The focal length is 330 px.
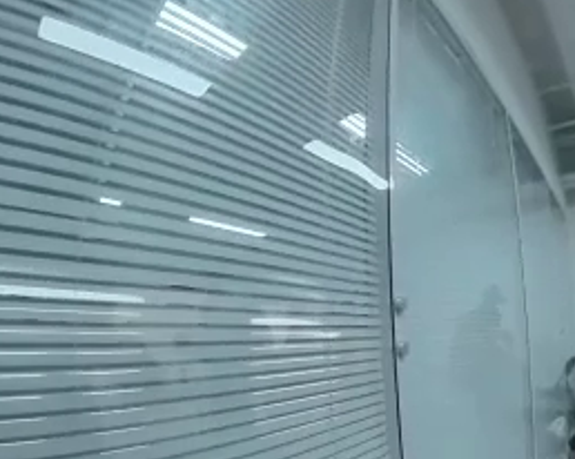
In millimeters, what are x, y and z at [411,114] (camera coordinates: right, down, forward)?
(324, -337, 916)

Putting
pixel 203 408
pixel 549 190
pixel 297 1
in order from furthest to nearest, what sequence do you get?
1. pixel 549 190
2. pixel 297 1
3. pixel 203 408

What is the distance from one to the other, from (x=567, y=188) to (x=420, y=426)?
12.091 ft

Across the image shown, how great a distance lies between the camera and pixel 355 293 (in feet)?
2.061

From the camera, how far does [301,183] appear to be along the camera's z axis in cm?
60.9

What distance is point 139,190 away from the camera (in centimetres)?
45.0

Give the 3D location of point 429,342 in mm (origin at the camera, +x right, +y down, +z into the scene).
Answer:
(328, 272, 736)

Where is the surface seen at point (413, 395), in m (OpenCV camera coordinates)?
(0.256, 0.369, 0.654)

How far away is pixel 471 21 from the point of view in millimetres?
1474

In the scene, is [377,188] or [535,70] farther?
[535,70]

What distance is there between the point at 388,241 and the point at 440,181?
365mm

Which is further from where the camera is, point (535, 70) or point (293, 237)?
point (535, 70)

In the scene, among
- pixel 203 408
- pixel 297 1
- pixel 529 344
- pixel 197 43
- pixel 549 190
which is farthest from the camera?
pixel 549 190

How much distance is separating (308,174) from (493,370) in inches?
36.60

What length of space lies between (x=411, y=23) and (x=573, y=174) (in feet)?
10.190

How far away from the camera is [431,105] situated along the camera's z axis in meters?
1.013

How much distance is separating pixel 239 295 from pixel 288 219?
0.491 ft

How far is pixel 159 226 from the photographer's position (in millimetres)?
456

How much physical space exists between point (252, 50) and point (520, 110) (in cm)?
209.4

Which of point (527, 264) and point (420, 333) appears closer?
point (420, 333)

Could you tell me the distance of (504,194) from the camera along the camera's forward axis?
53.47 inches

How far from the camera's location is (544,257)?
5.610 ft

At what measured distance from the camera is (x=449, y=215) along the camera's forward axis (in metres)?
0.943
